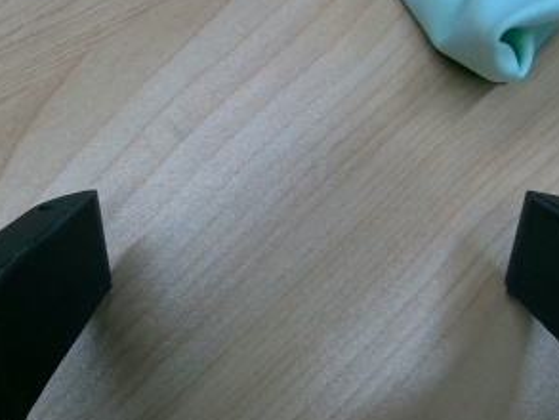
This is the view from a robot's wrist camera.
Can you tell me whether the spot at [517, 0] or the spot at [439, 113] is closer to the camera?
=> The nearer one is the spot at [517, 0].
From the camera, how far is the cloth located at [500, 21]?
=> Somewhere near 9.6 cm.
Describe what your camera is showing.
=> Two black gripper fingers are spread apart over a light wood-grain surface, with part of a folded, mint-coloured, fabric-like item at the top right.
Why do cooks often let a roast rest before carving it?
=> Resting helps the meat hold on to its juices when it is cut.
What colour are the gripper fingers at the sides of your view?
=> Black
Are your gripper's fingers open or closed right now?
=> They are open, with a wide gap between them.
